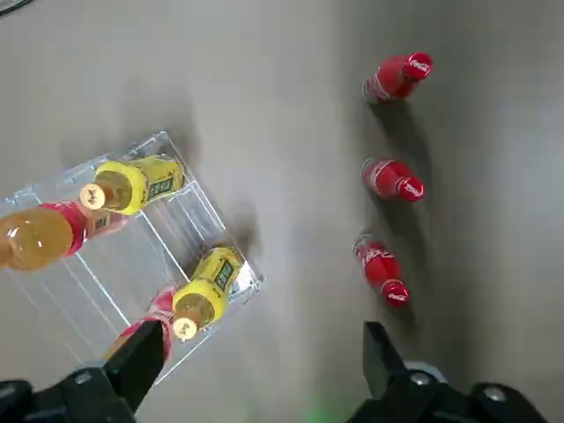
Query: Along the approach direction, how far must the gripper still advance to reach the cola in centimetres? Round it.
Result: 29 centimetres more.
Query: How big is the sideways gap from the hand to the cola, and which way in centimetres? Round it.
Result: Estimate: 14 centimetres to the right.
Query: In the wrist cam view, is the cola up or down from where the gripper points, and by how much in centimetres? Round it.
Result: 7 centimetres up.
